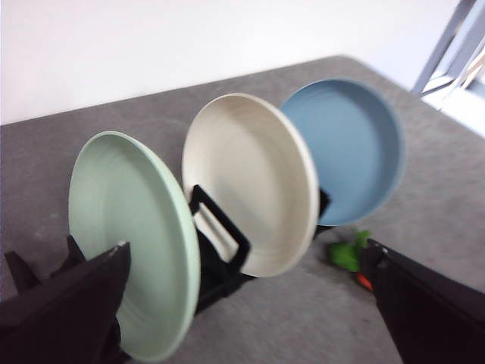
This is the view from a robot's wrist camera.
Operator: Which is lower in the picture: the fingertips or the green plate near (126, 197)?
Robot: the fingertips
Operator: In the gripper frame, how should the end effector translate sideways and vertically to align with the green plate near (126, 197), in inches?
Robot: 4.6 inches to the left and 2.3 inches down
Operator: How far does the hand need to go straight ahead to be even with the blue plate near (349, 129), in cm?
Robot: ~35.0 centimetres
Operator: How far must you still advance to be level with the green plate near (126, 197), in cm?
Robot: ~19.3 centimetres
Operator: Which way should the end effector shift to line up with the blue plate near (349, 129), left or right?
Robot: right
